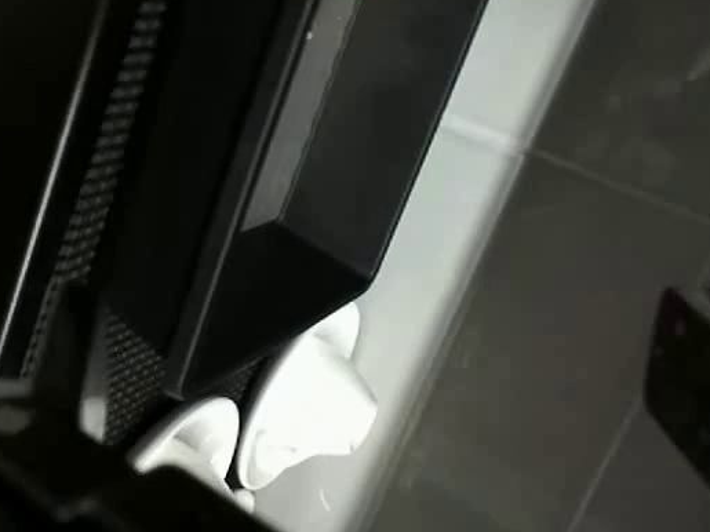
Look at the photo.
Which is the closer of the two, the spot at pixel (193, 498) or the spot at pixel (550, 404)? -> The spot at pixel (193, 498)
distance the spot at pixel (454, 148) and the spot at pixel (550, 404) -> 157 millimetres
Which is the more distant of the spot at pixel (77, 163) and the spot at pixel (208, 404)? -> The spot at pixel (208, 404)
